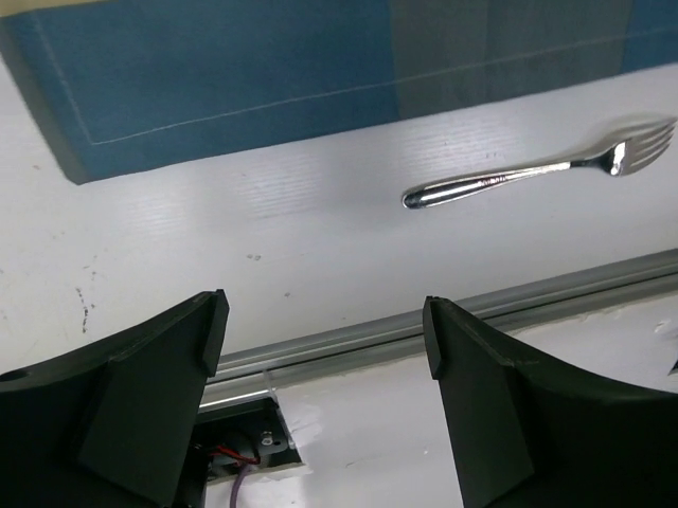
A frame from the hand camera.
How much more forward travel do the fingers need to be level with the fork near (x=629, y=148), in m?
0.151
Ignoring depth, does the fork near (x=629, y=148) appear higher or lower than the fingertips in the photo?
higher
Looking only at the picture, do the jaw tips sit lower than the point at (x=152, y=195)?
yes
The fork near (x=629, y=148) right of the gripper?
yes
